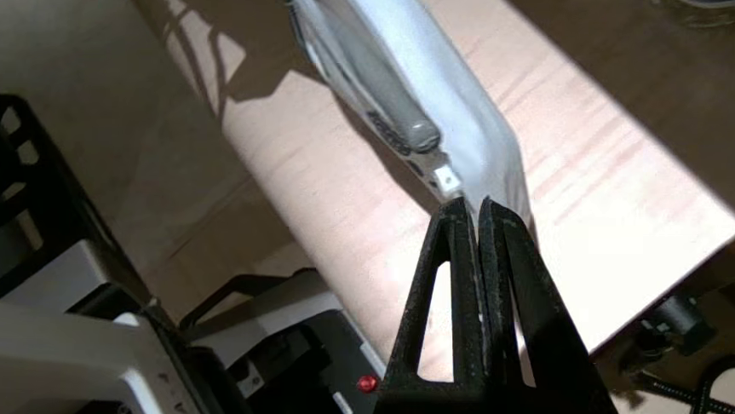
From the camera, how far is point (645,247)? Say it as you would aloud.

Eleven inches

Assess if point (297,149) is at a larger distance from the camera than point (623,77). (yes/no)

Yes

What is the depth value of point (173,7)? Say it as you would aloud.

Eighteen inches

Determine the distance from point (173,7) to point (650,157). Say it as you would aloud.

Fifteen inches

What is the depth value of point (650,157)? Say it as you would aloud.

Twelve inches

